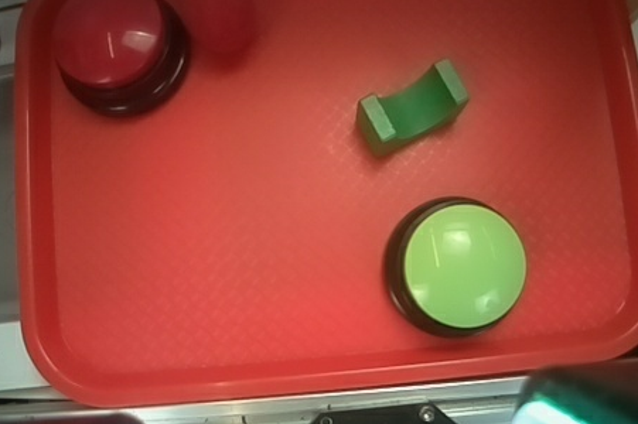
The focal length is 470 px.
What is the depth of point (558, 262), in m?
0.302
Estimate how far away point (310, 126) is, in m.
0.306
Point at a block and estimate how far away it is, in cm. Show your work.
Position in the image: (409, 106)
Edge pixels: (403, 91), (425, 135)
Apparent span = √((425 − 403)² + (135 − 91)²) = 49 px
Real span ≈ 3.2 cm
Depth = focal length × real span ÷ apparent span = 470 × 3.2 ÷ 49 = 30.7 cm
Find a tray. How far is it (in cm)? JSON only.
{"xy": [268, 341], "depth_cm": 29.3}
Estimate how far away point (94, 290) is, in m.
0.294
